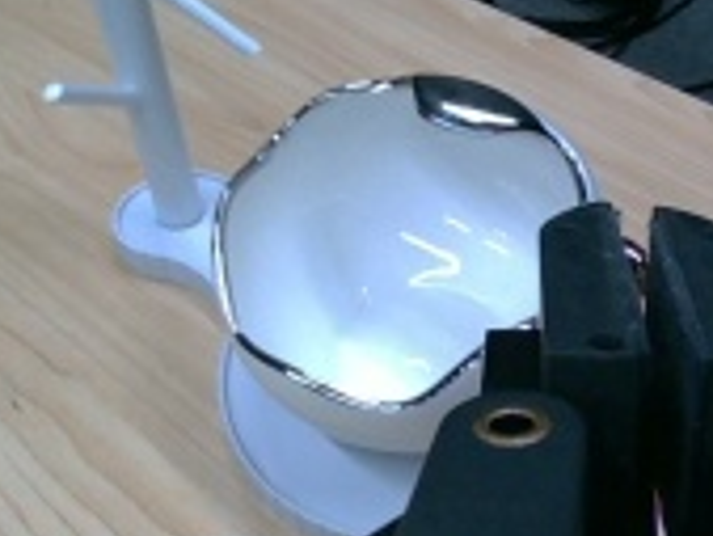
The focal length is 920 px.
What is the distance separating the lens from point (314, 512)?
0.323m

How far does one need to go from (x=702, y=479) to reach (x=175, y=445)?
1.013 ft

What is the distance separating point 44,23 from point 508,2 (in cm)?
135.7

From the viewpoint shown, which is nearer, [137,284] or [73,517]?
[73,517]

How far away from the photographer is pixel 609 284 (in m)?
0.091

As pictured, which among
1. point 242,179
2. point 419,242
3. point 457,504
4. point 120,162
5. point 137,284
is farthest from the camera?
point 120,162

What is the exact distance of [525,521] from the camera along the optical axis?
6.2 centimetres

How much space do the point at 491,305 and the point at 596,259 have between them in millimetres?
261

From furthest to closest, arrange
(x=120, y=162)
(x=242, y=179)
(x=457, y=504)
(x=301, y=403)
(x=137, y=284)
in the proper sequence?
(x=120, y=162), (x=137, y=284), (x=242, y=179), (x=301, y=403), (x=457, y=504)

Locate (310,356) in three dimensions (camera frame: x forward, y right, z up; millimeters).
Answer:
(337, -15, -31)

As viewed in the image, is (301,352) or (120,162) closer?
(301,352)

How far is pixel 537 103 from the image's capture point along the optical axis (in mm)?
498

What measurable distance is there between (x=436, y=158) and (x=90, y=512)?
0.590 ft

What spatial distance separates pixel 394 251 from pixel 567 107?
0.180 meters

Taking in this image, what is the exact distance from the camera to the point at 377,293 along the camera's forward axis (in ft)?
1.171

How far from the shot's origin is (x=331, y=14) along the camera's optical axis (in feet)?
1.895

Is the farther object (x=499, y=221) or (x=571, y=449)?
(x=499, y=221)

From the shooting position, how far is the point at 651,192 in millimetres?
438

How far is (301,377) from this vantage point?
290 millimetres

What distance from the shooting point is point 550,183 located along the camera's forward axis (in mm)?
326

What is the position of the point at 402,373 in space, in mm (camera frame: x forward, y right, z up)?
(338, 18, -38)

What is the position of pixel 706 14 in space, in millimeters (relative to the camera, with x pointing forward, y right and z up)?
(1749, 703, 515)

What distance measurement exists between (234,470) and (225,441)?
0.046 ft
